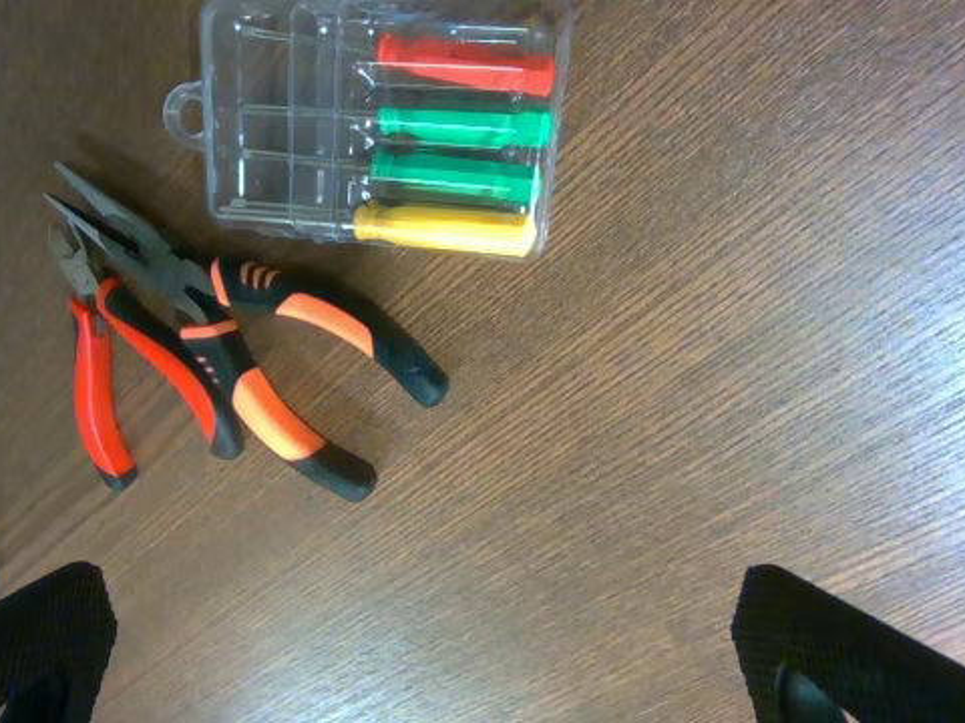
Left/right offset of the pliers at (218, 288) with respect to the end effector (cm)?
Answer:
7.2 cm to the left.
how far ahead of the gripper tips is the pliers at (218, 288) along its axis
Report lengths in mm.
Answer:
145 mm.
